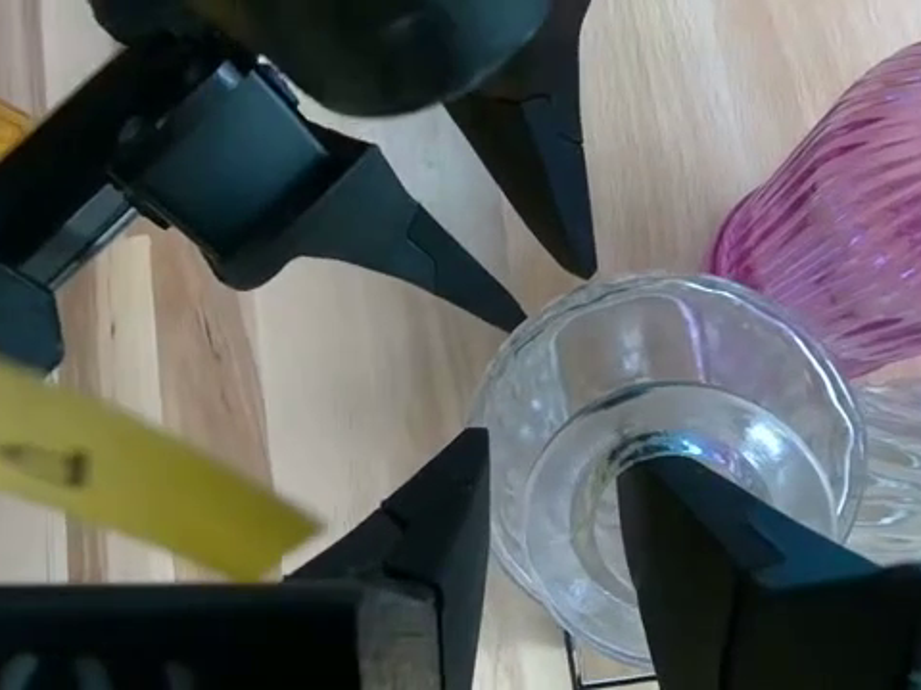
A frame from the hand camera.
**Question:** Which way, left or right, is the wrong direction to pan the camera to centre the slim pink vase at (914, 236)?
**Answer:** Left.

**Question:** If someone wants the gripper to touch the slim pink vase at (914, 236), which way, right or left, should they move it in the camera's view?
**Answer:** Right.

